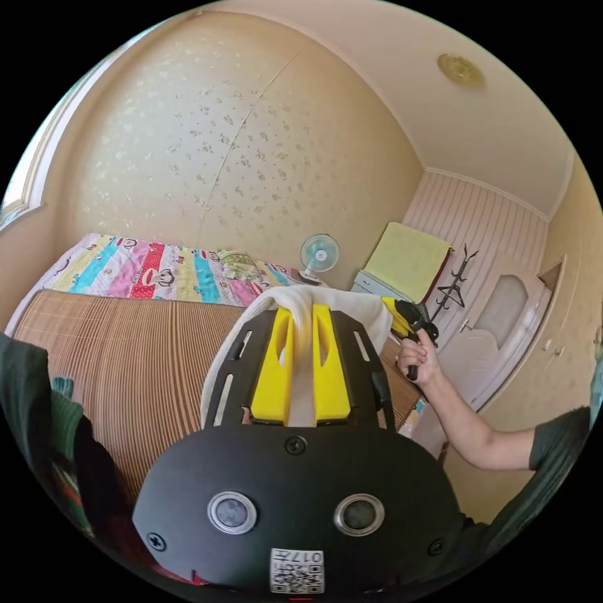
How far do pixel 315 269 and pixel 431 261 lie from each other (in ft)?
6.361

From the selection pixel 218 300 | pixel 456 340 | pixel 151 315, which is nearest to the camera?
pixel 151 315

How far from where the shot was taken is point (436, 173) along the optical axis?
7.945ft

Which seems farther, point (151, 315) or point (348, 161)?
point (348, 161)

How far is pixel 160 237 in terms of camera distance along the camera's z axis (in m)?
1.221

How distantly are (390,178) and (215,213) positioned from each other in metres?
2.717

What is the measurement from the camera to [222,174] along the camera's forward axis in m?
1.236

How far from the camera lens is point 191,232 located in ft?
4.509

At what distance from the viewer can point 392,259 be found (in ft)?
9.134

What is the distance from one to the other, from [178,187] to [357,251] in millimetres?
2611

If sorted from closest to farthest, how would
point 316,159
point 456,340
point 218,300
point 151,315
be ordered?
point 151,315 → point 218,300 → point 316,159 → point 456,340

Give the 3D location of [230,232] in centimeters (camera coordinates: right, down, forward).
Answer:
(-73.2, -76.1, 159.5)

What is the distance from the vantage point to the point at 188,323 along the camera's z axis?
72.6cm

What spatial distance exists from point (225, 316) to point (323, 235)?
1421 millimetres

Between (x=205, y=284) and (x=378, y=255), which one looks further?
(x=378, y=255)

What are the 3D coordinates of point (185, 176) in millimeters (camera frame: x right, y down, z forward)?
(-1023, -1139, 1064)

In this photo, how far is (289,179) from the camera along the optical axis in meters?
1.598

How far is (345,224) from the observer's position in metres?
2.345

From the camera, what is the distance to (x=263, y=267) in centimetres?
183.4

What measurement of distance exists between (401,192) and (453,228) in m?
1.185

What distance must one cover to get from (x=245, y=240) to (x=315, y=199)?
0.961 metres

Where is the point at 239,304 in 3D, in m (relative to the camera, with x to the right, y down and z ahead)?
(-0.408, -0.024, 1.082)

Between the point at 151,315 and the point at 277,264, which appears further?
the point at 277,264
